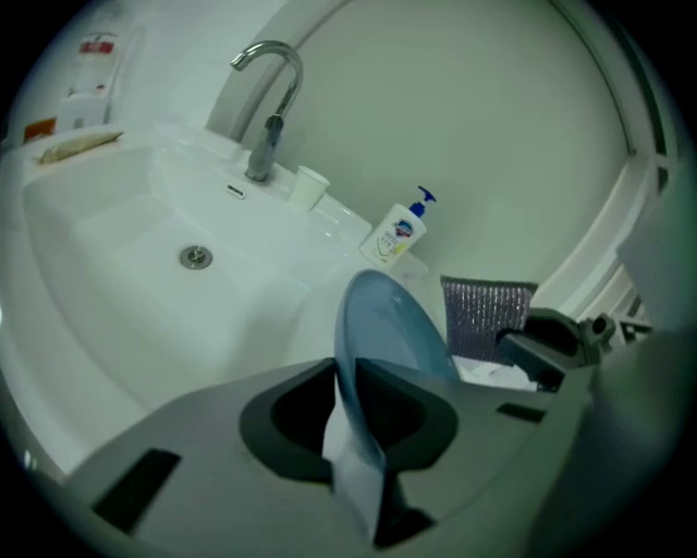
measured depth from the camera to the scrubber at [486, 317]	0.13 meters
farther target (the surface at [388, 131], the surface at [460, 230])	the surface at [460, 230]
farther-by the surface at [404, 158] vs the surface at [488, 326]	0.29 meters
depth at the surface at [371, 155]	0.43 meters
